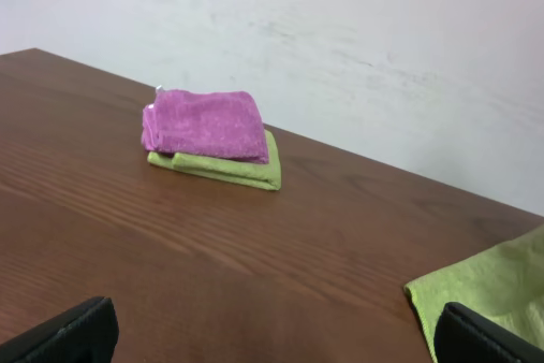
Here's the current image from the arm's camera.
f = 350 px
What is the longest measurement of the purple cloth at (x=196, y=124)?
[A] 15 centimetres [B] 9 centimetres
A
